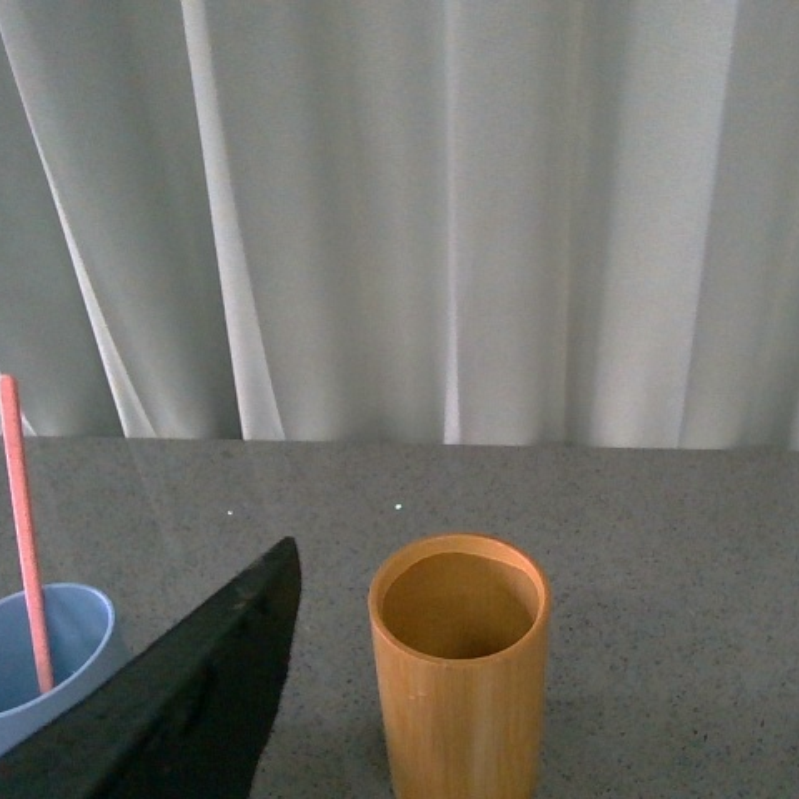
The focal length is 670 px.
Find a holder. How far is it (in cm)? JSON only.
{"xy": [458, 663], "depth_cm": 27.1}
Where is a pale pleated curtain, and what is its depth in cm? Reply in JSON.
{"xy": [501, 217], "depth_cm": 53.6}
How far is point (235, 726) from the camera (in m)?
0.079
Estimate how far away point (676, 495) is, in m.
0.583
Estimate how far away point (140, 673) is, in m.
0.070
